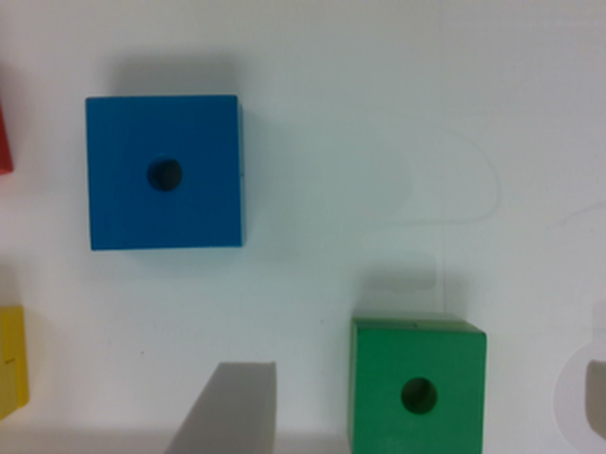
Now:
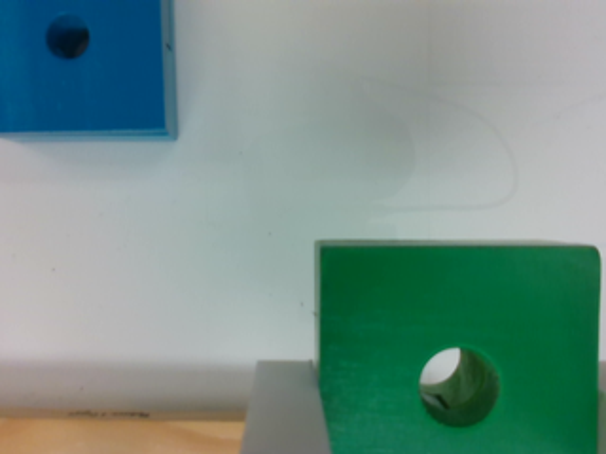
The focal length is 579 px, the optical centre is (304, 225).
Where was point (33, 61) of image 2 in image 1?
[136, 193]
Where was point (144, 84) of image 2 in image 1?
[225, 209]
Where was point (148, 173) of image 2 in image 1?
[222, 272]
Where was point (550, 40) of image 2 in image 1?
[558, 158]
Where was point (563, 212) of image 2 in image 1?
[573, 303]
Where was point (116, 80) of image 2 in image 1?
[203, 207]
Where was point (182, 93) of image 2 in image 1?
[250, 206]
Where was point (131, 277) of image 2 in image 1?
[207, 359]
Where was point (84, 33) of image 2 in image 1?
[172, 163]
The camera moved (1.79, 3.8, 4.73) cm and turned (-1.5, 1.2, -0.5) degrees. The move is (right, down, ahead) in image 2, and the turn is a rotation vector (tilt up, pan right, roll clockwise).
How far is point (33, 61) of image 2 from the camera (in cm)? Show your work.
In image 1: (136, 193)
Lens distortion: small
Without the rotation = (136, 193) rotated by (1.5, -1.2, 0.5) degrees = (123, 176)
Disparity in y = 176 - 61 = 115 px
Pixels from centre = 176 - 225 = -49 px
Depth = (focal length * move down - pixels from centre * move ahead) / disparity = (579 * 3.8 - (-49) * 4.73) / 115 = (2200.2 - (-231.77)) / 115 = 2431.97 / 115 = 21.1 cm
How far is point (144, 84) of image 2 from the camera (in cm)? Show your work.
In image 1: (225, 209)
Lens distortion: small
Without the rotation = (225, 209) rotated by (1.5, -1.2, 0.5) degrees = (213, 193)
Disparity in y = 193 - 84 = 109 px
Pixels from centre = 193 - 225 = -32 px
Depth = (focal length * move down - pixels from centre * move ahead) / disparity = (579 * 3.8 - (-32) * 4.73) / 109 = (2200.2 - (-151.36)) / 109 = 2351.56 / 109 = 21.6 cm
